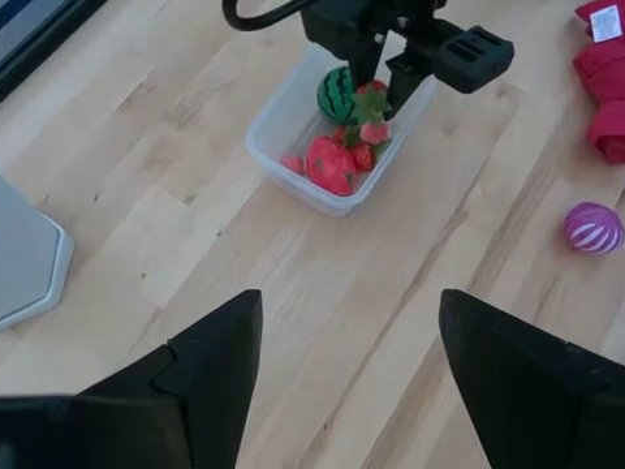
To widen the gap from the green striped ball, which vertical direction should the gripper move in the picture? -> Down.
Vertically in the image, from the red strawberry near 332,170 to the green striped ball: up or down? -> Up.
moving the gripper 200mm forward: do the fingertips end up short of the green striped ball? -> Yes.
